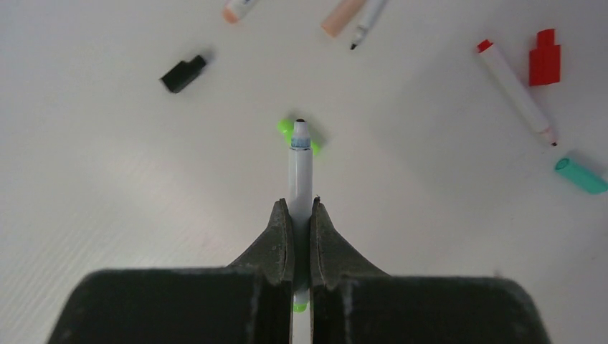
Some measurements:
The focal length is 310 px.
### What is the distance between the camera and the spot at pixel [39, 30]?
Approximately 9.2in.

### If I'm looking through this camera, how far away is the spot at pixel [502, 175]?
Approximately 8.5in.

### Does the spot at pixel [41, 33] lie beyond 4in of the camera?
Yep.

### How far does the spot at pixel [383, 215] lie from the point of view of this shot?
Approximately 9.1in.

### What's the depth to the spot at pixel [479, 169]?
Approximately 8.6in.

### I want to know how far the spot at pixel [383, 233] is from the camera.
Approximately 9.1in.

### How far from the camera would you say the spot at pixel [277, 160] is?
Approximately 9.1in.

